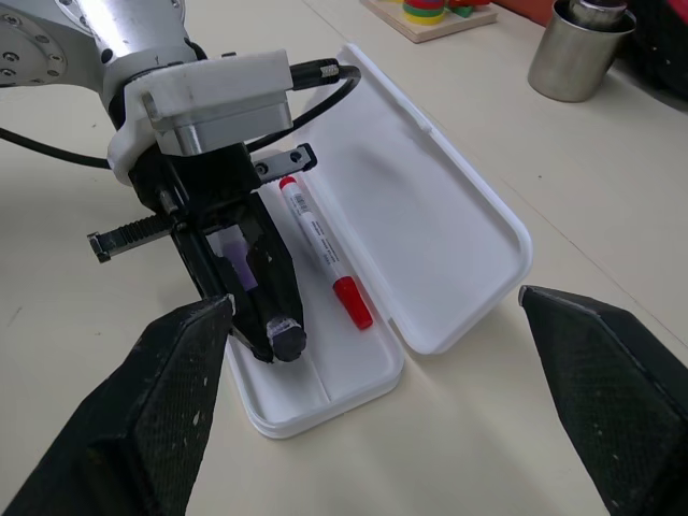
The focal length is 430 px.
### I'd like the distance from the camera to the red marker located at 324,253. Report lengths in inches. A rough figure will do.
around 11 inches

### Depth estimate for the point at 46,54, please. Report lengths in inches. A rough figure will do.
around 8 inches

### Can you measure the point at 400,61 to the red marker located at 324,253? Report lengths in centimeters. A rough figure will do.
around 29 centimeters

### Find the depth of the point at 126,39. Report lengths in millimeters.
around 188 millimeters

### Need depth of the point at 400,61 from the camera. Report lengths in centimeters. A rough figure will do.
around 46 centimeters

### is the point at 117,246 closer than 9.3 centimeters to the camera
no

